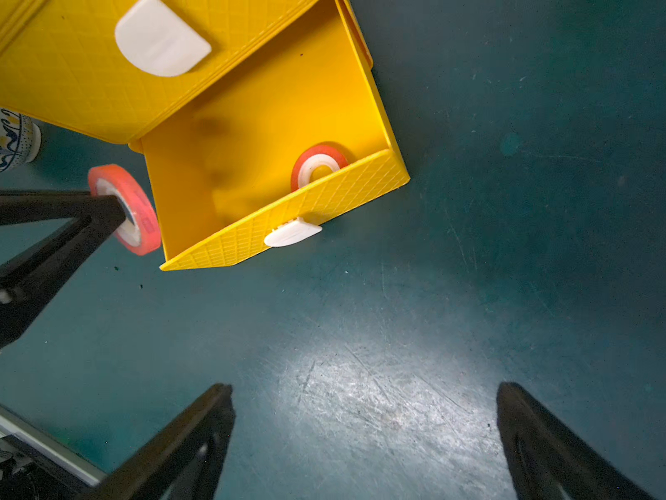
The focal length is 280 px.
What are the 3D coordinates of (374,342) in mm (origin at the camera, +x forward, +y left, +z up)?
(212, -33, -65)

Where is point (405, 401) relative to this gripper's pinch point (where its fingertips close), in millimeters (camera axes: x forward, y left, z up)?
(104, -44, -52)

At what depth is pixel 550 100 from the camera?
0.17 m

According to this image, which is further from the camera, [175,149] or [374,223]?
[175,149]

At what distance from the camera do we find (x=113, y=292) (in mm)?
347

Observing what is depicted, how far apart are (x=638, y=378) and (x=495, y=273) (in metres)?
0.09

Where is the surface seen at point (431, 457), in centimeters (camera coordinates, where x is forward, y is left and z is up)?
(19.0, -6.9, -13.3)

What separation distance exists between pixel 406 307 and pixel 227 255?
0.15 meters

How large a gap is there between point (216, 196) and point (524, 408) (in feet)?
0.91

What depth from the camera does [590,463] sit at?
2.32 inches

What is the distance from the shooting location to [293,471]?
0.768 feet

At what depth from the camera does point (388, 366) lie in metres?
0.21

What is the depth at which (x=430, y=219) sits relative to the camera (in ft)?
0.66

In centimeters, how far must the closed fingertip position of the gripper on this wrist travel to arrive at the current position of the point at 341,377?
13.4

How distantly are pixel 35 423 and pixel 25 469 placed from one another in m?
0.04

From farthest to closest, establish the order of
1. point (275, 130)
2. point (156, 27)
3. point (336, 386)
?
point (275, 130), point (336, 386), point (156, 27)

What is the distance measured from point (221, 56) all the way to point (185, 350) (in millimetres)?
247

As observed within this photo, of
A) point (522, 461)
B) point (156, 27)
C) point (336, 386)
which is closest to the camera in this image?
point (522, 461)

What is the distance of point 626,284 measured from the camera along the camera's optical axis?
15.0 centimetres

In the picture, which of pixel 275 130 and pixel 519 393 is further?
pixel 275 130

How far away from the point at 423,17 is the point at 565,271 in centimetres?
20.2

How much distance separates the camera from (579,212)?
16.1cm

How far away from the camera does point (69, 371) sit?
370 millimetres

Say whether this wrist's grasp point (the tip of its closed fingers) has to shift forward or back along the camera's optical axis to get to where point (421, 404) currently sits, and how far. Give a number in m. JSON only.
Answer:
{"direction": "forward", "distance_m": 0.099}

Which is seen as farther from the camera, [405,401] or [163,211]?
[163,211]

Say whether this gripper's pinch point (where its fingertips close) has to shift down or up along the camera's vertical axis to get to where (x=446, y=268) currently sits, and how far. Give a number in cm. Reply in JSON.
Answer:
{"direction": "up", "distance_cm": 3.6}

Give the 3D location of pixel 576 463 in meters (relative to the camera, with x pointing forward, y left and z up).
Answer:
(0.060, -0.056, -0.045)
